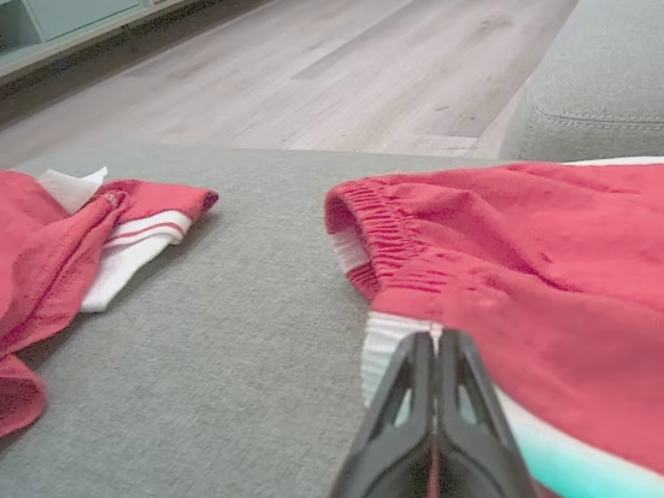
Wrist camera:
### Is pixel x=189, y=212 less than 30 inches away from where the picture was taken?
Yes.

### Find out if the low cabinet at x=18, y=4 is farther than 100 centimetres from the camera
Yes.

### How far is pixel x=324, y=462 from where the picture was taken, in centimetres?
19 centimetres.

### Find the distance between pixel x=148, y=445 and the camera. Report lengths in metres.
0.22 metres.

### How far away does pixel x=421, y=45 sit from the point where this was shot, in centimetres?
186 centimetres.

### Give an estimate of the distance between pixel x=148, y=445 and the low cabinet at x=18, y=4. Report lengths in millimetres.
2125 millimetres.

